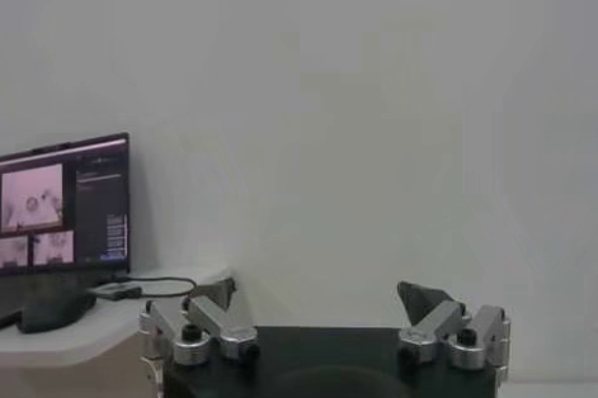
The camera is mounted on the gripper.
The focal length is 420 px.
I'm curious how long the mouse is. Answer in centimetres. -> 8.4 cm.
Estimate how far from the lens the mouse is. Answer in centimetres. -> 45.6 cm.
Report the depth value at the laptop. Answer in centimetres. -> 75.5 cm.
